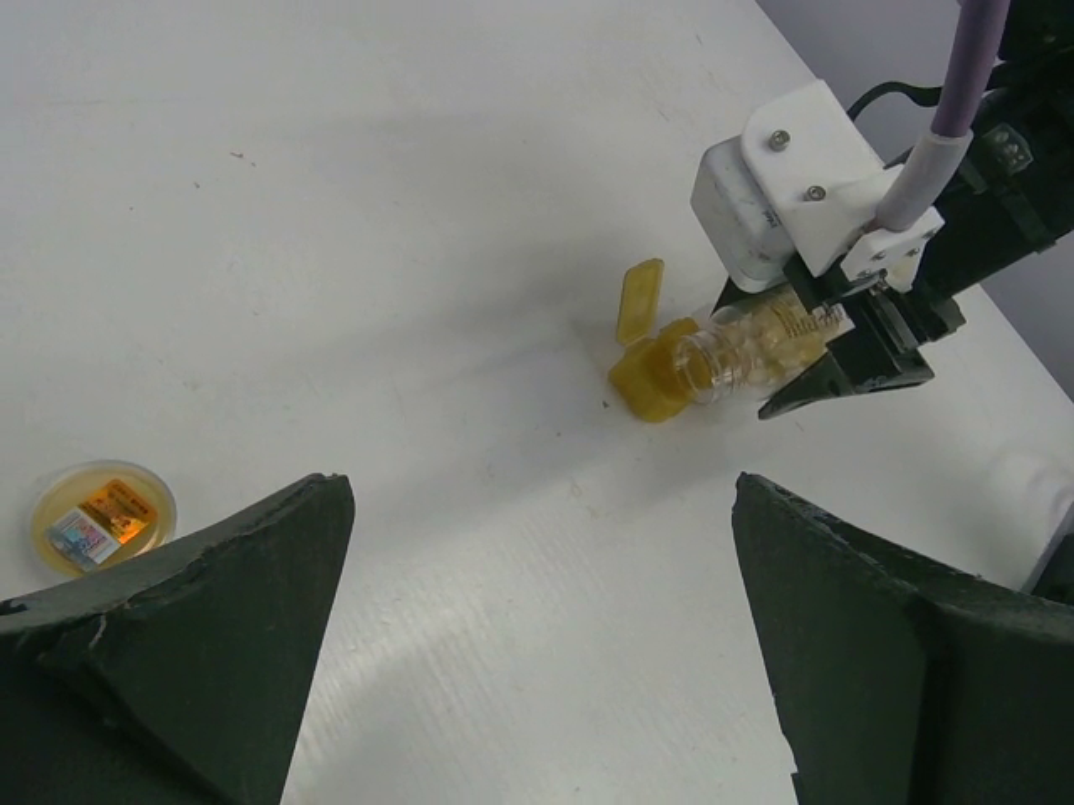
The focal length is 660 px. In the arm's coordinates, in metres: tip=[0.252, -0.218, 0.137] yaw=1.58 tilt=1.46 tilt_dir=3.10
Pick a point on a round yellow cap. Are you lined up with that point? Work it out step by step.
Round yellow cap: pixel (101, 515)
Spot straight below the gripper: (390, 615)
Error right in the image ~ -0.098 m
Error up in the image ~ 0.015 m
Image right, in the arm's axes = (cos(yaw), sin(yaw)) = (cos(1.58), sin(1.58)) = (-0.009, 1.000)
Image up, in the arm's axes = (-sin(yaw), cos(yaw)) = (-1.000, -0.009)
Move = error right * image right + error up * image up = -0.098 * (-0.009, 1.000) + 0.015 * (-1.000, -0.009) = (-0.014, -0.098) m
Goal = tip + move = (0.252, -0.218) + (-0.014, -0.098) = (0.238, -0.316) m
Distance to move = sqrt((-0.014)**2 + (-0.098)**2) = 0.099 m
Lined up (within 0.02 m)? 0.099 >= 0.02, so no
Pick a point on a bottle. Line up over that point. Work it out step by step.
Bottle: pixel (755, 344)
Spot straight below the gripper: (390, 615)
Error right in the image ~ 0.145 m
Error up in the image ~ 0.136 m
Image right, in the arm's axes = (cos(yaw), sin(yaw)) = (cos(1.58), sin(1.58)) = (-0.009, 1.000)
Image up, in the arm's axes = (-sin(yaw), cos(yaw)) = (-1.000, -0.009)
Move = error right * image right + error up * image up = 0.145 * (-0.009, 1.000) + 0.136 * (-1.000, -0.009) = (-0.137, 0.144) m
Goal = tip + move = (0.252, -0.218) + (-0.137, 0.144) = (0.115, -0.074) m
Distance to move = sqrt((-0.137)**2 + 0.144**2) = 0.199 m
Already lined up (within 0.02 m)? 0.199 >= 0.02, so no
